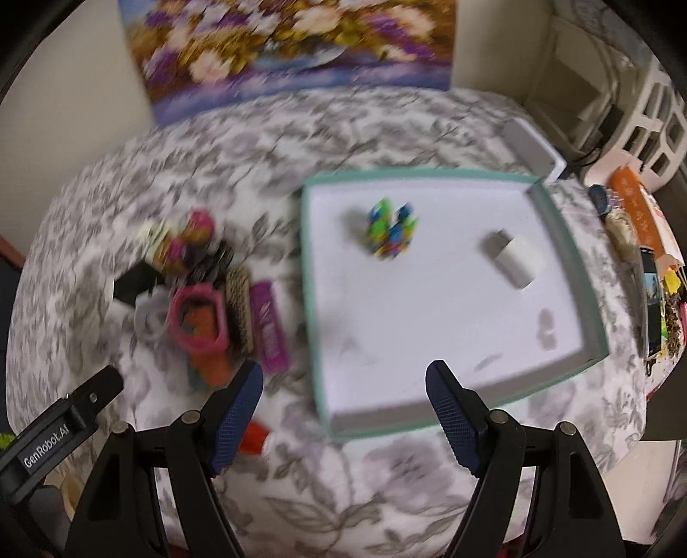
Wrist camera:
Q1. What's the camera's distance to point x=465, y=202 in cm? Just the number.
A1. 25.7

Q2. Assess if point x=283, y=113 is at a larger distance from the camera than point x=305, y=344.
A2. Yes.

Q3. Which one's nearer, point x=259, y=403 or point x=327, y=292?
A3. point x=259, y=403

Q4. depth from camera for point x=241, y=392
I need it in cm. Just the number.
A4. 8.8

Q5. What is the distance between the camera and point x=286, y=359 in cm? Just the number.
A5. 20.2

Q6. If you stretched a string from point x=259, y=403 straight to point x=305, y=344, how long would it be in cm? Just the number.
A6. 6.3

Q7. What is the distance between point x=241, y=392 and point x=283, y=113, measured point to point in cm? Just the number.
A7. 41.3

Q8. For the log: distance between point x=327, y=292 and point x=465, y=202 in cm? Just the number.
A8. 18.2

